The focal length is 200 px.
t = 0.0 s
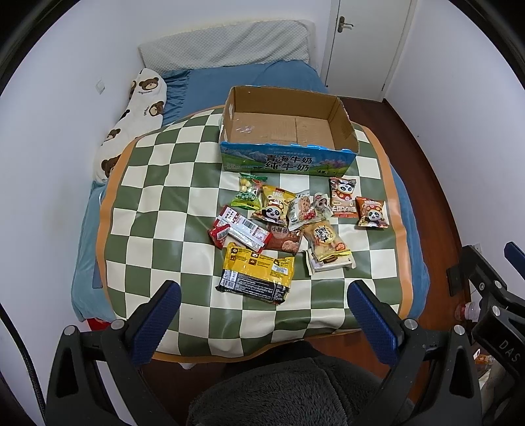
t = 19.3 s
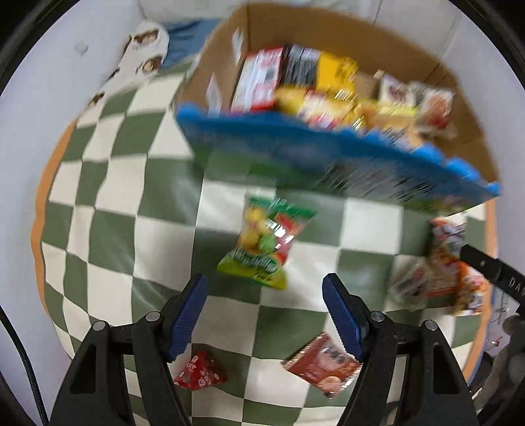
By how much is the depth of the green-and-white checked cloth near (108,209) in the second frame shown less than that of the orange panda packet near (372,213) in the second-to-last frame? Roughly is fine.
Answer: 17 cm
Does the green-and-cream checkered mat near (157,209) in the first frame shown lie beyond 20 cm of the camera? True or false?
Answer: true
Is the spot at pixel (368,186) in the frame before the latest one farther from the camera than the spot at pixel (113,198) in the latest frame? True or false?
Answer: true
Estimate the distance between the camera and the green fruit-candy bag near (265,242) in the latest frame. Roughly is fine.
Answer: 21 cm
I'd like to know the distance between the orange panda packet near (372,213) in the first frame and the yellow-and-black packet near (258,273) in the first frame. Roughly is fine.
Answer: 27 cm
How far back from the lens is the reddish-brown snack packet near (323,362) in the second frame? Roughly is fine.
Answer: 20 cm
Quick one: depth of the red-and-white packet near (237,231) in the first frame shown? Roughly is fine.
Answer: 37 cm
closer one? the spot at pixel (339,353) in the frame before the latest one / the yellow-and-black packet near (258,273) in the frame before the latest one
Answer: the yellow-and-black packet near (258,273) in the frame before the latest one
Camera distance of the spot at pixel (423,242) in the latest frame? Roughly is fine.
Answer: 21 cm
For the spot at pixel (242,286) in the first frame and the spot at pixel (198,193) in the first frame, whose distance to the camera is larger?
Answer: the spot at pixel (198,193) in the first frame
